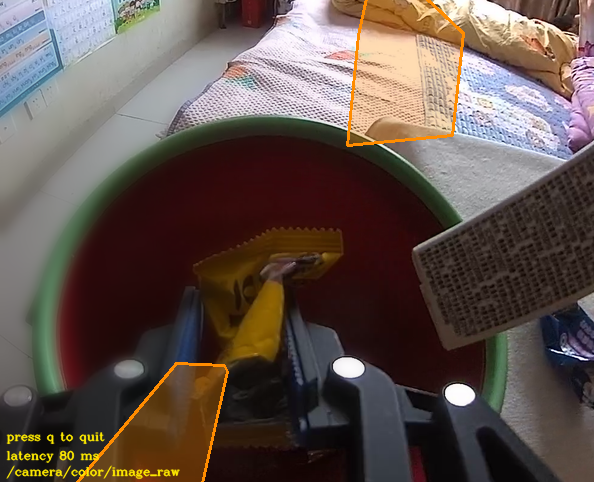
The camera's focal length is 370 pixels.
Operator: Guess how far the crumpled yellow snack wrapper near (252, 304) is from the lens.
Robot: 11.2cm
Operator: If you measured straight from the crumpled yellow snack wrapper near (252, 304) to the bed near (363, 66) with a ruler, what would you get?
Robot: 120.9cm
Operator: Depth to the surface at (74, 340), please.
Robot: 14.5cm
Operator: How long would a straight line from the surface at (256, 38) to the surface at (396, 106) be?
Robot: 171.0cm
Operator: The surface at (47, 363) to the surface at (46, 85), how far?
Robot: 141.9cm
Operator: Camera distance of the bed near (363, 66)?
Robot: 113.4cm
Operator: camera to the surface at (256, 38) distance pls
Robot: 226.5cm
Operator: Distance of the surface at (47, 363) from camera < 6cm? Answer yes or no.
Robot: No
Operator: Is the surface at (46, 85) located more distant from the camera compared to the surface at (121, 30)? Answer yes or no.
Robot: No
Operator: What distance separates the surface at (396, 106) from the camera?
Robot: 99.3cm
